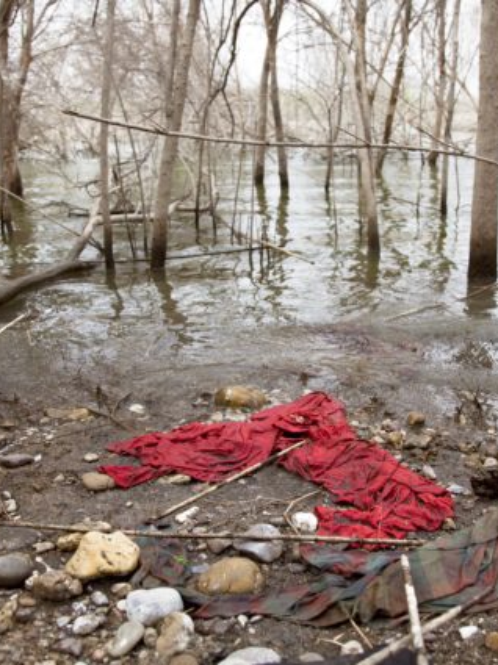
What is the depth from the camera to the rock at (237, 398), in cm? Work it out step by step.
Edge pixels: (213, 396), (268, 398)
Physical span parallel to the image plane: about 35.1 cm
Apparent span = sqrt((268 - 213)^2 + (398 - 396)^2) = 55 px
Focal length: about 690 px
Distance from the camera = focal length * physical span / apparent span = 690 * 35.1 / 55 = 440.3 cm
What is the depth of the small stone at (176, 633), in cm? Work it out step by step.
Edge pixels: (174, 612), (174, 655)
Physical span parallel to the image plane: about 14.7 cm
Apparent span = 655 - 612 = 43 px
Distance from the camera = focal length * physical span / apparent span = 690 * 14.7 / 43 = 235.9 cm
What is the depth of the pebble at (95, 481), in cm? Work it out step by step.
Edge pixels: (81, 482), (114, 482)
Physical span parallel to the image plane: about 16.7 cm
Apparent span = 114 - 81 = 33 px
Distance from the camera = focal length * physical span / apparent span = 690 * 16.7 / 33 = 349.2 cm
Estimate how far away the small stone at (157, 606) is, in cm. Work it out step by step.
Edge pixels: (126, 615), (179, 592)
Physical span parallel to the image plane: about 21.1 cm
Apparent span = sqrt((179 - 126)^2 + (615 - 592)^2) = 58 px
Distance from the camera = focal length * physical span / apparent span = 690 * 21.1 / 58 = 251.0 cm
